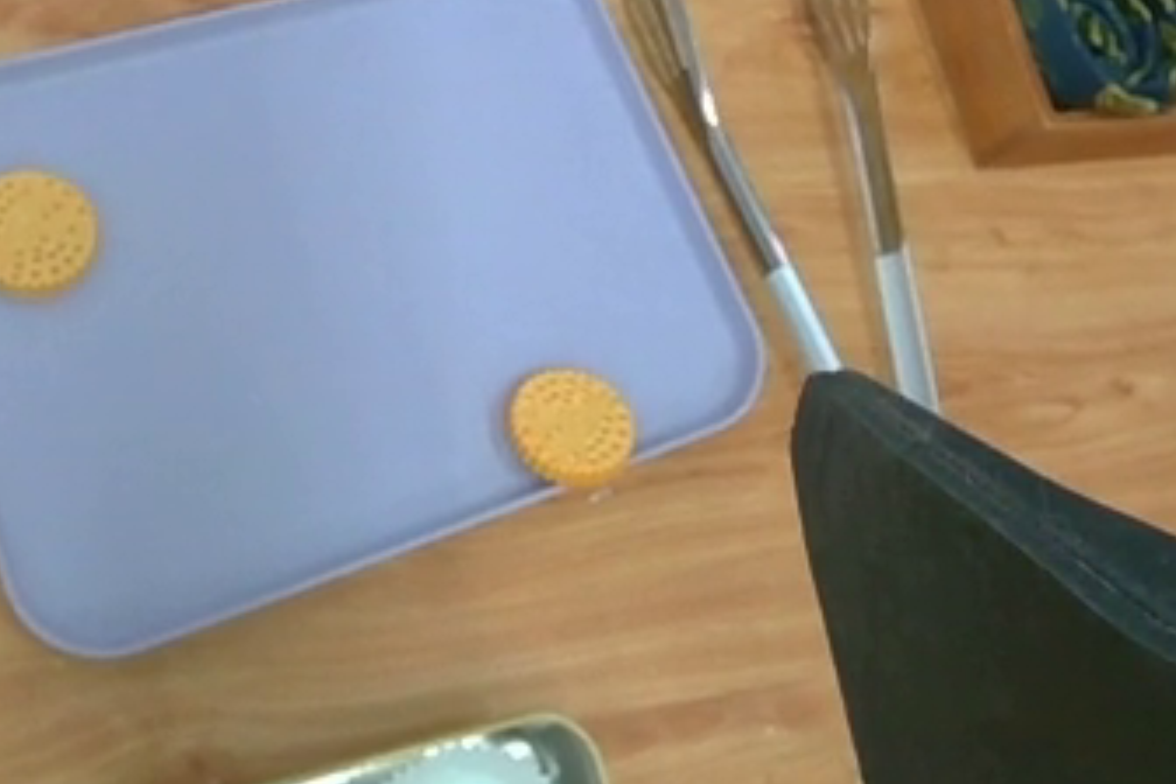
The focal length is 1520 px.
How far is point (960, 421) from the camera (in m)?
0.632
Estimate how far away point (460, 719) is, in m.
0.531
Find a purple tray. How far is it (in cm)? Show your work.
Location: (376, 162)
Endpoints: (231, 8), (410, 546)
Size in pixels = sqrt((410 - 231)^2 + (546 - 8)^2) = 567 px
Physical size: about 22.2 cm
Depth = focal length * physical size / size in pixels = 1520 * 22.2 / 567 = 59.5 cm
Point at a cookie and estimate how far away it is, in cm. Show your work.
Location: (26, 229)
Endpoints: (31, 169), (31, 295)
Size in pixels = 295 - 169 = 126 px
Physical size: about 4.7 cm
Depth = focal length * physical size / size in pixels = 1520 * 4.7 / 126 = 56.7 cm
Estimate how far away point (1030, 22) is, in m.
0.664
